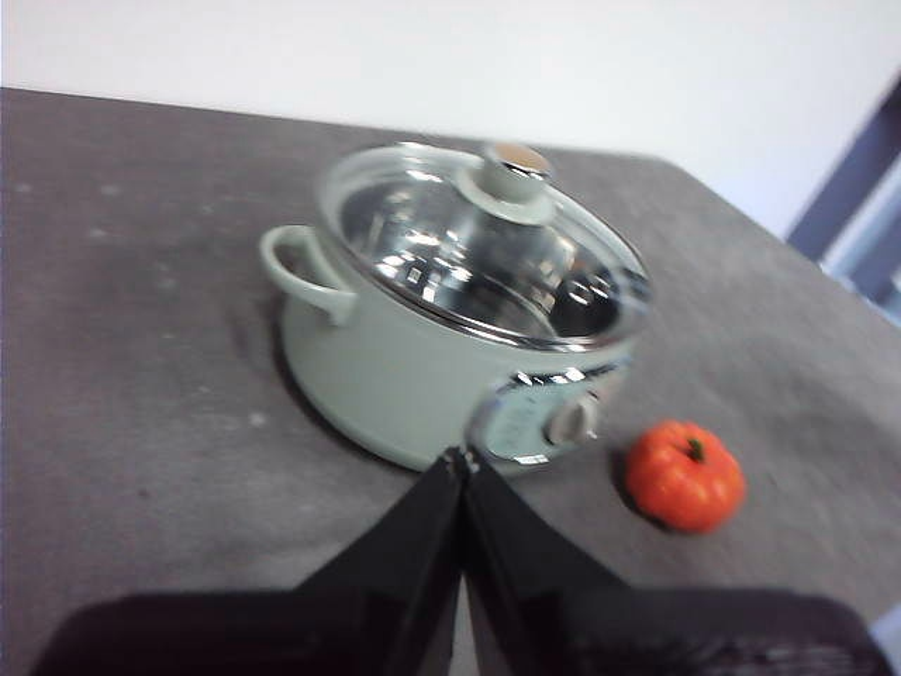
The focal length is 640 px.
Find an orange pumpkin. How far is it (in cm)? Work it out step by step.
Position in the image: (683, 478)
Endpoints: (648, 513), (720, 442)
Apparent size = √((720 − 648)² + (513 − 442)²) = 101 px
True size ≈ 7.7 cm
Depth = focal length × true size / apparent size = 640 × 7.7 / 101 = 48.8 cm
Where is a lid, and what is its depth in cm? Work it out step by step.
Position in the image: (468, 235)
Endpoints: (323, 182), (647, 290)
Apparent size = √((647 − 323)² + (290 − 182)²) = 342 px
True size ≈ 24.0 cm
Depth = focal length × true size / apparent size = 640 × 24.0 / 342 = 44.9 cm
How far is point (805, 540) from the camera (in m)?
0.504
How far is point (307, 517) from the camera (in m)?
0.383
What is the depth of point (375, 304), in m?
0.356
